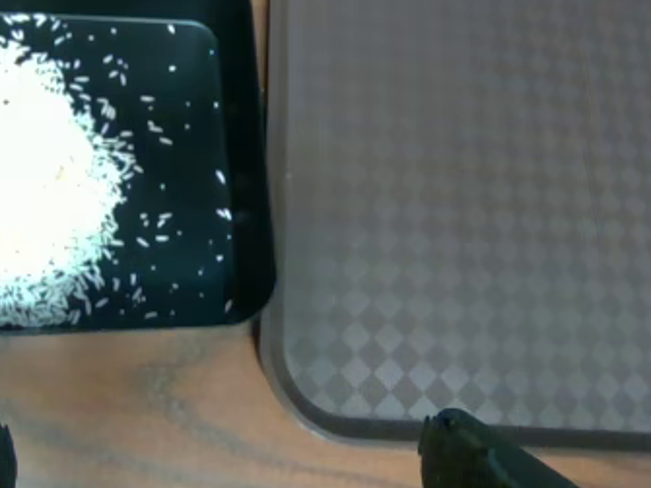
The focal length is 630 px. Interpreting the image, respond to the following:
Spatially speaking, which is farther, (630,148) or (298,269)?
(630,148)

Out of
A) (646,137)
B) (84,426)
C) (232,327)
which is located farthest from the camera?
(646,137)

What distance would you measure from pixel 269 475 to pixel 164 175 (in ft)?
0.503

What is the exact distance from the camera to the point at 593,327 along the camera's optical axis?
37.6 centimetres

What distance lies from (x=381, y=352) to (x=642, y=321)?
0.158m

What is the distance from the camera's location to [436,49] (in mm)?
392

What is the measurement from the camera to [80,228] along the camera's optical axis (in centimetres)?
29.1

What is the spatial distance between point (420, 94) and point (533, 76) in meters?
0.080

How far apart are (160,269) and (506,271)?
0.618 feet

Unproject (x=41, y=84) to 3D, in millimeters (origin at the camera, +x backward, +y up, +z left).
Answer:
(-301, 82, 145)

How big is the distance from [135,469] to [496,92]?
0.965 ft

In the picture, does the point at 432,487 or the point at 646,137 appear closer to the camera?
the point at 432,487

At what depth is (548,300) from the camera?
37.1 centimetres

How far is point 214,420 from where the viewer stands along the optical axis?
0.967 feet

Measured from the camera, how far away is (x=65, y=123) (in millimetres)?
300

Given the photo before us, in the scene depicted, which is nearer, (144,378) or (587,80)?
(144,378)

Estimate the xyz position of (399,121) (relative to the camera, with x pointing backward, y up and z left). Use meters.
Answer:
(-0.370, 0.070, -0.040)

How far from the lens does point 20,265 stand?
276mm

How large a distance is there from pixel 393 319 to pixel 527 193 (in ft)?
0.381

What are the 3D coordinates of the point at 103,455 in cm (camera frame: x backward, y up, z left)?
(-27.4, -9.6, 10.0)

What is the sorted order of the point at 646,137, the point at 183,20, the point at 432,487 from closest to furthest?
the point at 432,487
the point at 183,20
the point at 646,137

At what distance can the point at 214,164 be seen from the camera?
32.5cm

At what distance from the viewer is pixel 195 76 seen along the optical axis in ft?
1.094
